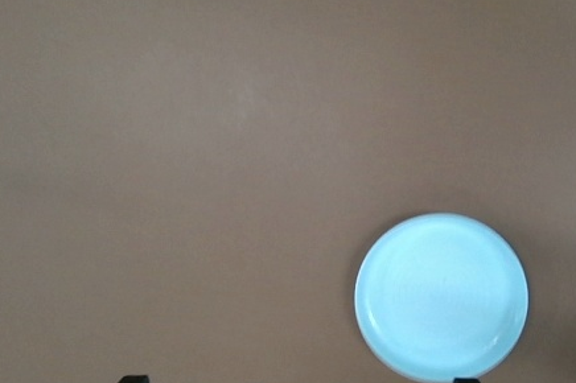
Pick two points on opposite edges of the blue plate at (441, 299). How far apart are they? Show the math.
True size ≈ 18.7 cm
Edges: (357, 319), (525, 276)
Apparent size = √((525 - 357)² + (319 - 276)²) = 173 px
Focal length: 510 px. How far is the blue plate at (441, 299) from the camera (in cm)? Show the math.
Distance = focal length · true size / apparent size = 510 · 18.7 / 173 = 55.1 cm
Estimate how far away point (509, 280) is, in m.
0.556
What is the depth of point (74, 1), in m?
0.595
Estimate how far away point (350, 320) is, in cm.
58.9
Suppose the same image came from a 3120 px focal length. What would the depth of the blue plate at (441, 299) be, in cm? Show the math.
Distance = focal length · true size / apparent size = 3120 · 18.7 / 173 = 337.2 cm
